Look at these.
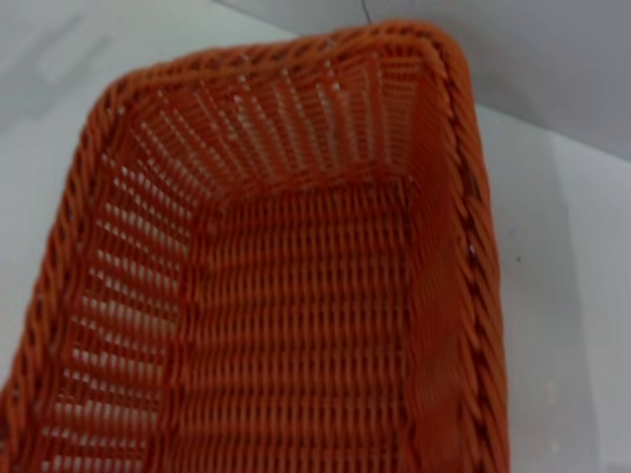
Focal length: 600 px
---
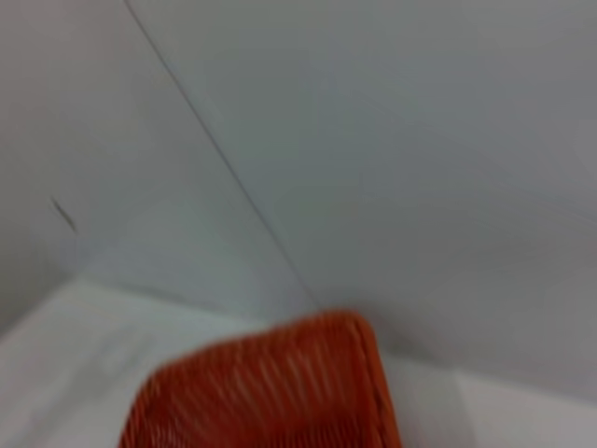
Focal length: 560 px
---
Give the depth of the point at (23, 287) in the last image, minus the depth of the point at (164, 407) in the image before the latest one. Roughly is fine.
64 centimeters
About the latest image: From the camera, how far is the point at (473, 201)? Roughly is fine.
30 centimeters
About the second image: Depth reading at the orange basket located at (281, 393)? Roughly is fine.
45 centimeters
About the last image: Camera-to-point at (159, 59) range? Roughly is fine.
37 centimeters
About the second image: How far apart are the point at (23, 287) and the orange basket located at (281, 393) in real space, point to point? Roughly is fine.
68 centimeters
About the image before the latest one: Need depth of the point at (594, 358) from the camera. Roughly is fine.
27 centimeters
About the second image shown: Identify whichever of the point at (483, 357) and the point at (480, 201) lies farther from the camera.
the point at (483, 357)
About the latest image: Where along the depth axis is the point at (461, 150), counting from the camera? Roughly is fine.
28 centimeters
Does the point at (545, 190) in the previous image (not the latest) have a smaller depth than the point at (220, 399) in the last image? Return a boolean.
true
